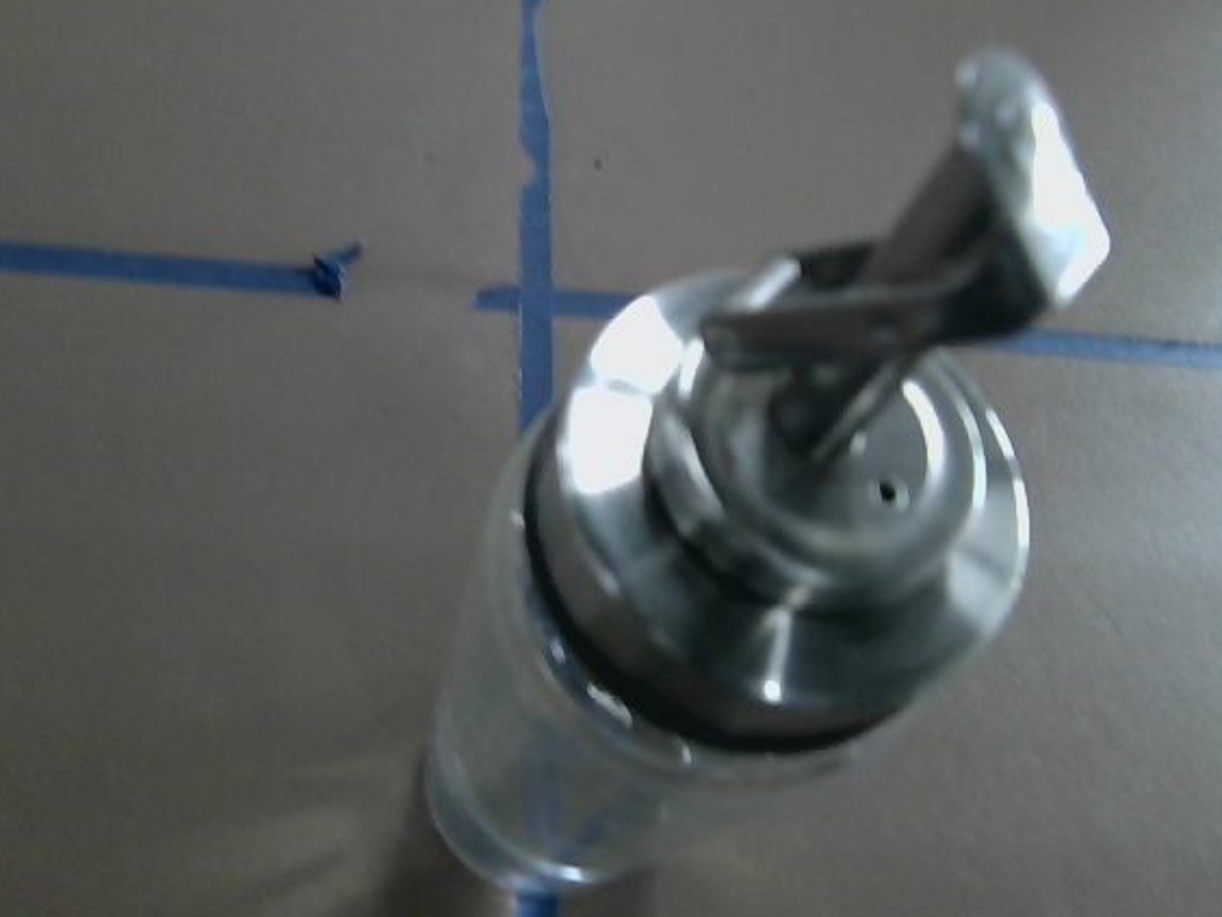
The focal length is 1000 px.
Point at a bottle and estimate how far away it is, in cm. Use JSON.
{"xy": [755, 534], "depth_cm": 10.1}
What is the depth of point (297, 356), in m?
0.280
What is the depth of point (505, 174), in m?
0.325
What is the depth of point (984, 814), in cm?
26.4
